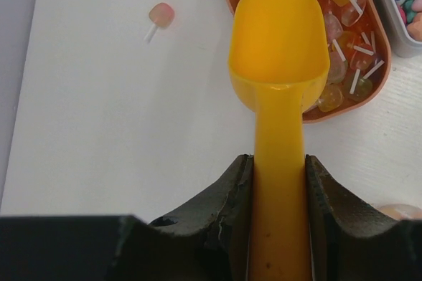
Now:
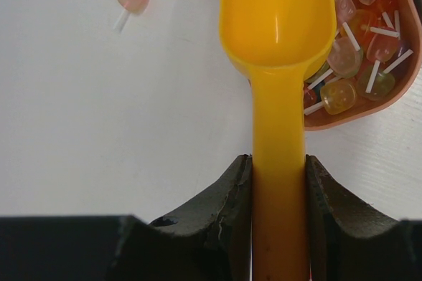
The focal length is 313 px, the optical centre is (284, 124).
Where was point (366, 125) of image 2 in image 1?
[351, 117]
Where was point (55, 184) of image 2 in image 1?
[85, 174]
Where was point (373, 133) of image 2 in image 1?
[357, 123]
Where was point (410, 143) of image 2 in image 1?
[386, 131]
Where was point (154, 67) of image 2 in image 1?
[177, 72]
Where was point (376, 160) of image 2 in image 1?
[360, 145]
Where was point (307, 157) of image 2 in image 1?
on the gripper
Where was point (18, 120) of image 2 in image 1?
[54, 118]
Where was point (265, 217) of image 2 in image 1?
moved
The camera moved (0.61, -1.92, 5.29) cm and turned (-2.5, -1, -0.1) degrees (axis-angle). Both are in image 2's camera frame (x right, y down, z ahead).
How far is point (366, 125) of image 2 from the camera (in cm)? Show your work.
Match in image 1: (351, 117)
Lens distortion: small
Without the rotation = (351, 117) rotated by (2.5, 1, 0.1) degrees = (357, 103)
Shift in y = 103 − 125 = -22 px
Pixels from centre = 103 − 124 = -21 px
Depth = (focal length × move down − pixels from centre × move ahead) ÷ shift = (313 × (-1.92) − (-21) × 5.29) ÷ (-22) = (-600.96 − (-111.09)) ÷ (-22) = -489.87 ÷ (-22) = 22.3 cm
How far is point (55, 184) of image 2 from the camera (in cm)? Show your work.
Match in image 1: (85, 174)
Lens distortion: small
Without the rotation = (85, 174) rotated by (2.5, 1, 0.1) degrees = (94, 159)
Shift in x = 94 − 55 = 39 px
Pixels from centre = 94 − 284 = -190 px
Depth = (focal length × move right − pixels from centre × move ahead) ÷ shift = (313 × 0.61 − (-190) × 5.29) ÷ 39 = (190.93 − (-1005.1)) ÷ 39 = 1196.03 ÷ 39 = 30.7 cm
